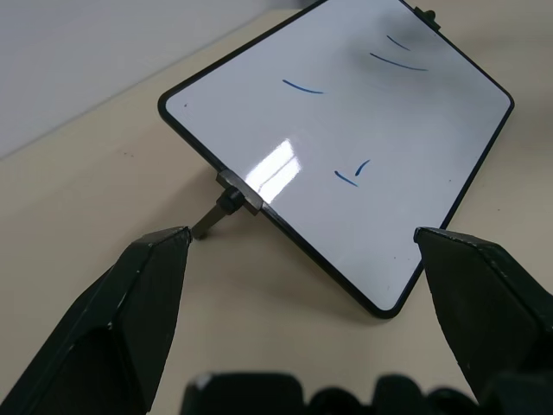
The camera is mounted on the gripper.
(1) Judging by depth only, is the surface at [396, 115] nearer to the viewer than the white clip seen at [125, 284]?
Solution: There isn't a white clip in this view.
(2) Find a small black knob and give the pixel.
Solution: [226, 208]
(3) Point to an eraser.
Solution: I can't spot any eraser.
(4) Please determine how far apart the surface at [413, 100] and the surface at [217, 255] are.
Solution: distance from the surface at [413, 100] to the surface at [217, 255] is roughly 20.8 cm
